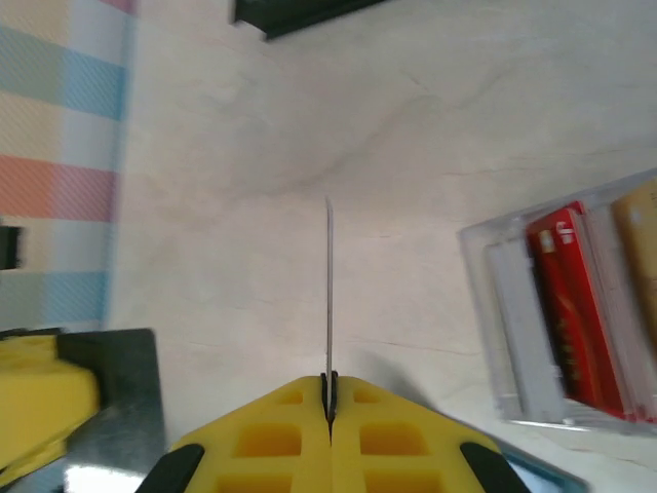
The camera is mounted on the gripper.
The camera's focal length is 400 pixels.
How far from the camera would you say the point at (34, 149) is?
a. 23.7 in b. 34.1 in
a
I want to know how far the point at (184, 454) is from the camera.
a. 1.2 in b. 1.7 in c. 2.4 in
c
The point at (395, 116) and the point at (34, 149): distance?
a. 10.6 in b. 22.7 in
b
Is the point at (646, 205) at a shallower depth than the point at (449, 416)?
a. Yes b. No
a
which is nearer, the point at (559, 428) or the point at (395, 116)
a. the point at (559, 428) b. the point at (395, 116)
a
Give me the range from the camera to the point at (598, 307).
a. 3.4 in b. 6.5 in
b
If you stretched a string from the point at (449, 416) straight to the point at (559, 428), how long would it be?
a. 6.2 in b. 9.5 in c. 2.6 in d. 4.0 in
c
